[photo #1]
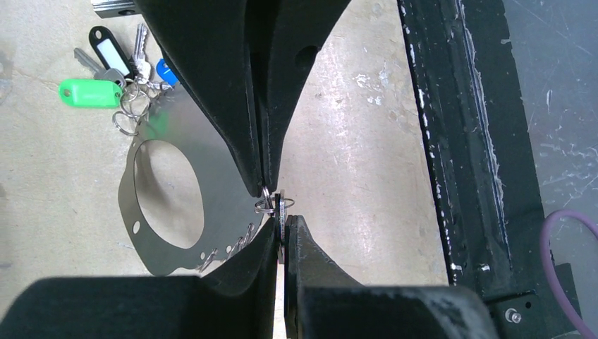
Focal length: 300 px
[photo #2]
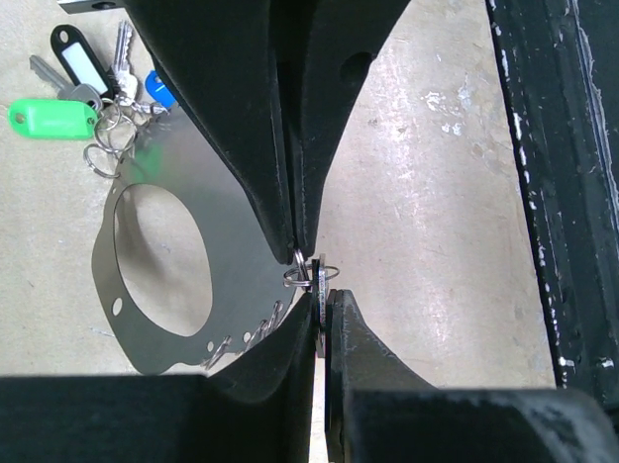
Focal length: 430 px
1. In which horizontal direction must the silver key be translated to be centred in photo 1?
Right
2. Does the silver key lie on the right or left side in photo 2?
Left
